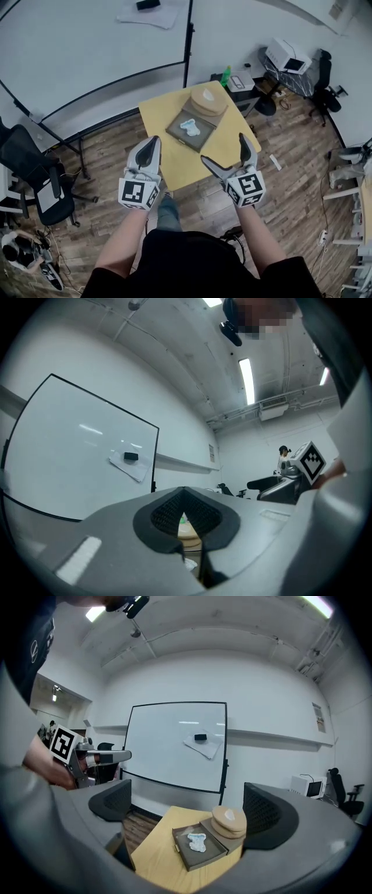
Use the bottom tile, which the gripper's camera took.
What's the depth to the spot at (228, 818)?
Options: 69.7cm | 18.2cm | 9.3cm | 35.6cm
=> 35.6cm
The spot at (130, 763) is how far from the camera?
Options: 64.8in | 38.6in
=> 38.6in
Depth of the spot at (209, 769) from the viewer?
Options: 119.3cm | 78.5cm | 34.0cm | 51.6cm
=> 78.5cm
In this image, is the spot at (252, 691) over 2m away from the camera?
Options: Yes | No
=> No
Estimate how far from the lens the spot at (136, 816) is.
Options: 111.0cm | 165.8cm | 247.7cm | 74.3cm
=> 111.0cm
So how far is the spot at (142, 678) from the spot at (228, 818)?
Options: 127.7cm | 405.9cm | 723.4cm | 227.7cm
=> 227.7cm
